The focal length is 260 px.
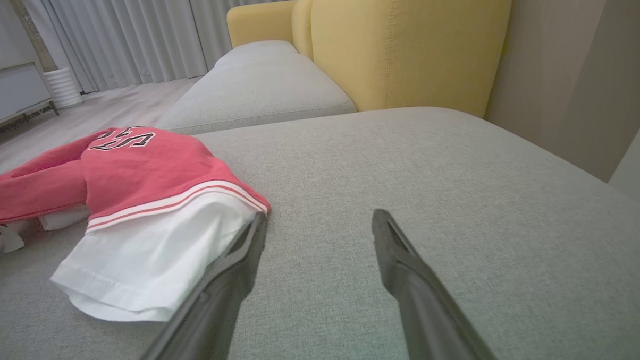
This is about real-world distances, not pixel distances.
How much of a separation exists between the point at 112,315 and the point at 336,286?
157 mm

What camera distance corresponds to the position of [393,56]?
0.604m

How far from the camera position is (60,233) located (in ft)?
0.799

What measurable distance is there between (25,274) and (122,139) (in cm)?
15.1

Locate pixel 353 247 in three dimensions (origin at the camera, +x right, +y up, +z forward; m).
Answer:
(0.028, -0.056, 0.213)

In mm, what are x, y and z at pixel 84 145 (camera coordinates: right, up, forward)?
(-251, 37, 271)

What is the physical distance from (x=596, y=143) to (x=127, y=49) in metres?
4.291

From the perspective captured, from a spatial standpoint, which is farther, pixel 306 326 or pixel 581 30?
pixel 581 30

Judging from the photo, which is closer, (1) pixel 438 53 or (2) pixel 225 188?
(2) pixel 225 188

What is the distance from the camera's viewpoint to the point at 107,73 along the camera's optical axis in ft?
10.824

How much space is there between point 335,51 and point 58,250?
0.981 meters

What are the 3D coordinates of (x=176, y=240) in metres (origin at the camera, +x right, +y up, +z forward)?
(-0.116, -0.049, 0.207)

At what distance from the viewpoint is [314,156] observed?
338 mm

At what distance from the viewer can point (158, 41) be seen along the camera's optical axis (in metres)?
3.255

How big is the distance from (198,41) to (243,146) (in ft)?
12.103

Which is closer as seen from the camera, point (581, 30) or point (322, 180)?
point (322, 180)

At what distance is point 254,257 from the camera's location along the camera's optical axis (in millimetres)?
87

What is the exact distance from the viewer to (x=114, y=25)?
10.137ft

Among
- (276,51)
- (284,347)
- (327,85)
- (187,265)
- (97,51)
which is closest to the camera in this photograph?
(284,347)

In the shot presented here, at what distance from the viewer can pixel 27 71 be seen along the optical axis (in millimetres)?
2178

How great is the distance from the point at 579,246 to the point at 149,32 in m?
4.182

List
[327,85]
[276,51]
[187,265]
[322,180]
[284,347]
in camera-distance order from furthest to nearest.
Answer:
[276,51]
[327,85]
[322,180]
[187,265]
[284,347]

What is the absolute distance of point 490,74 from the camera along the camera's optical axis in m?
0.649
